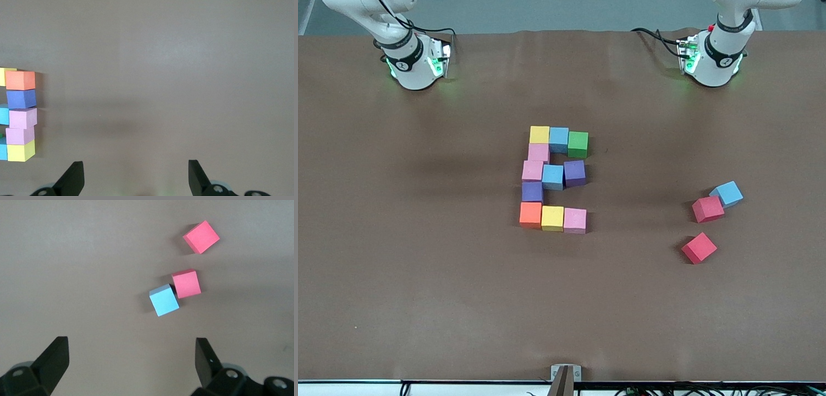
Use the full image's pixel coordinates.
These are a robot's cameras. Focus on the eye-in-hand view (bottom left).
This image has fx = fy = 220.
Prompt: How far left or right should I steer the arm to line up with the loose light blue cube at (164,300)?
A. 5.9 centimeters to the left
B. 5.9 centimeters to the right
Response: B

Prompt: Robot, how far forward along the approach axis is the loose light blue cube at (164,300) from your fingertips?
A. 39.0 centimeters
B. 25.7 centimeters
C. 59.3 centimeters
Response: A

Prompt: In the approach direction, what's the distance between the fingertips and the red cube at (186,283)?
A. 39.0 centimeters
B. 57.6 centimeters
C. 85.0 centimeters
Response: A

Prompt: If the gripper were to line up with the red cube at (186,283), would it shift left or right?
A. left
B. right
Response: B

